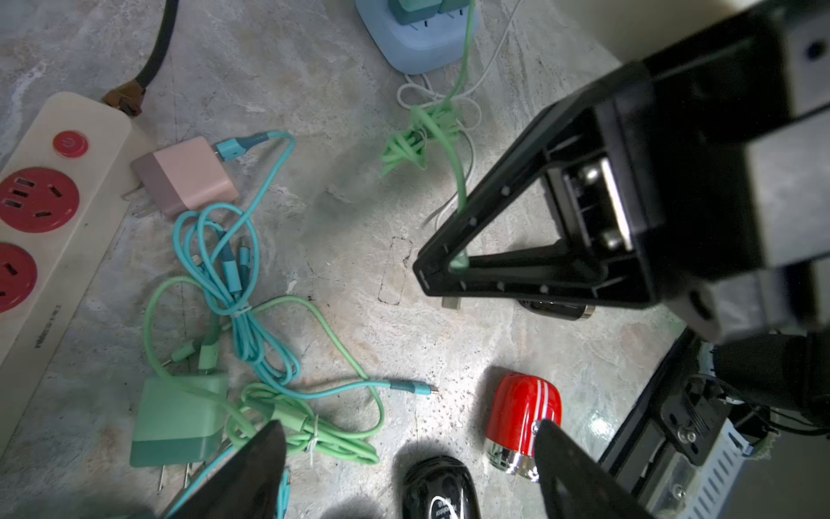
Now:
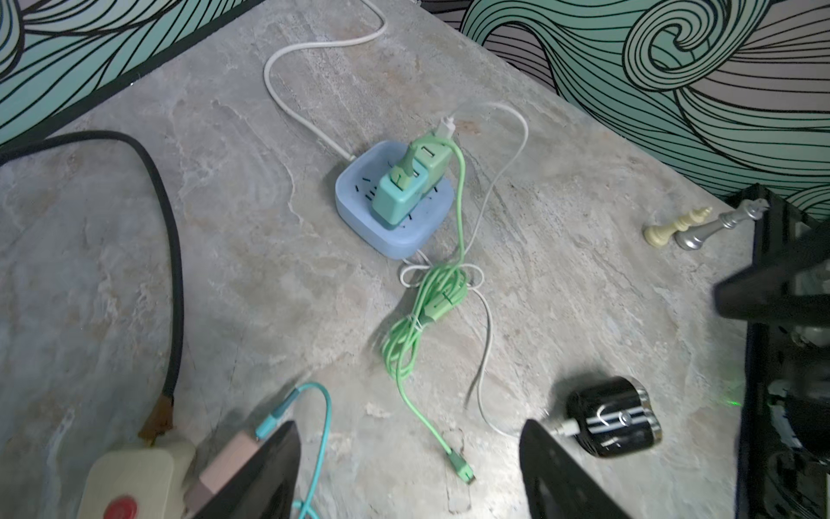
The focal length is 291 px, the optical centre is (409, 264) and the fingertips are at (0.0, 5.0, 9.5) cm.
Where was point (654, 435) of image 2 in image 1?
[585, 310]
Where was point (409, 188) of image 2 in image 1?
out of view
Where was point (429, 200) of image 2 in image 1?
[450, 18]
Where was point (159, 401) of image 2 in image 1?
[131, 83]
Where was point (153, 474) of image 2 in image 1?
[109, 126]
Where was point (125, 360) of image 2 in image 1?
[105, 44]
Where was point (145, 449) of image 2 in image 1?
[105, 105]
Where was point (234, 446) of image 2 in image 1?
[191, 141]
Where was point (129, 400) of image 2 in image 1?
[101, 79]
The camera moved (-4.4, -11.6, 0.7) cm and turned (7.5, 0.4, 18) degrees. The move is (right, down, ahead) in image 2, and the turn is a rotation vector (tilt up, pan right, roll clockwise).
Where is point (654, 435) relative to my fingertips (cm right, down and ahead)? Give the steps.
Match in image 1: (585, 310)
Lens distortion: small
Corrected for the turn = (585, 310) rotated by (-7.5, -0.4, -18) degrees = (597, 291)
Parallax in y = 291 − 435 = -144 px
Pixels from centre = 291 − 264 = 27 px
Depth = (focal length × move down − pixels from centre × move ahead) / parallax = (291 × (-11.6) − 27 × 0.7) / (-144) = (-3375.6 − 18.9) / (-144) = -3394.5 / (-144) = 23.6 cm
Right of the camera ≈ 20.0 cm
Down from the camera ≈ 13.0 cm
Offset = (right, down, depth) − fingertips = (20.0, 13.0, 23.6) − (0.0, 5.0, 9.5) = (20.0, 8.0, 14.1) cm
Between the fingers? no
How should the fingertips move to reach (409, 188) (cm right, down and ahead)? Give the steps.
Match in image 1: out of view, so can't triangulate
Estimated depth ≈ 22.6 cm
Right of the camera ≈ 0.0 cm
Down from the camera ≈ -5.6 cm
Offset = (right, down, depth) − fingertips = (0.0, -5.6, 22.6) − (0.0, 5.0, 9.5) = (0.0, -10.6, 13.1) cm
Between the fingers? no
